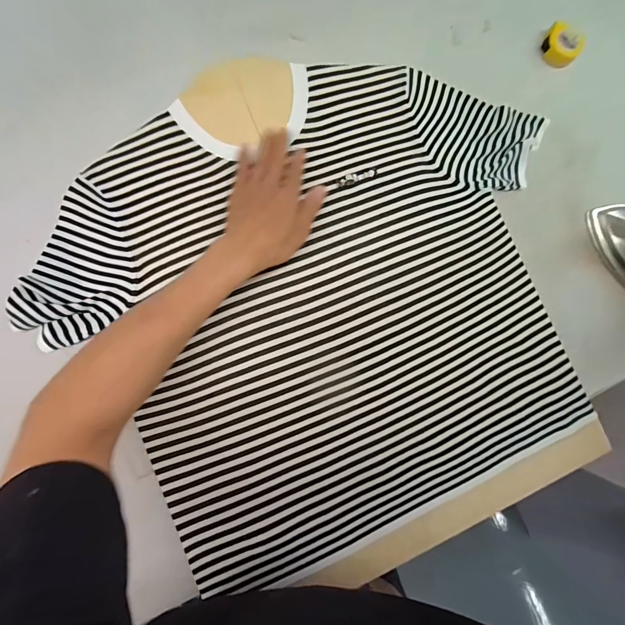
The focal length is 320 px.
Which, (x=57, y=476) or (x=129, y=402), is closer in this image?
(x=57, y=476)

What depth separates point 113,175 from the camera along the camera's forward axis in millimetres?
409

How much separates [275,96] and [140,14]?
398 mm

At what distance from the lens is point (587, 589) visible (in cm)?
72.7

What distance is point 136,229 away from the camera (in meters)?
0.409

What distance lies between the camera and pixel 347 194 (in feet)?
1.429

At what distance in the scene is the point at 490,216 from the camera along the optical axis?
452 mm

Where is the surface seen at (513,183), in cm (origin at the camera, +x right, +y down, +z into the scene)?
(28.3, -18.2, 45.8)

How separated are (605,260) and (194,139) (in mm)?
596

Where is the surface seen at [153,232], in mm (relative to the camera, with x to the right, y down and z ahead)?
(-202, -101, 412)

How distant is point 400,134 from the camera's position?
0.447 m

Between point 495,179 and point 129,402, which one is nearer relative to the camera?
point 129,402

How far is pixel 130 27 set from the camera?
1.919ft

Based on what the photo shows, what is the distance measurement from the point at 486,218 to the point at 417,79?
21.4 centimetres

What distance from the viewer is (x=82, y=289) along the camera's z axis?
0.390 m

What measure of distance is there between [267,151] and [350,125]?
13.6cm

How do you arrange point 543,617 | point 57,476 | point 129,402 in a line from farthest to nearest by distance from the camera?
point 543,617 → point 129,402 → point 57,476

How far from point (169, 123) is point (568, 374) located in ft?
2.053

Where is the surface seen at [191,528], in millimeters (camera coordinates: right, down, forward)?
(-145, 260, 389)

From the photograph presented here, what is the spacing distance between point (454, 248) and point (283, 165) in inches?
9.92

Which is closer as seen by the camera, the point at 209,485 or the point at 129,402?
the point at 129,402

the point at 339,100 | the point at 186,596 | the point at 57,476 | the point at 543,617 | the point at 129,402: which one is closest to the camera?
the point at 57,476

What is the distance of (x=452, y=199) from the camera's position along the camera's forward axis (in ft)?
1.467
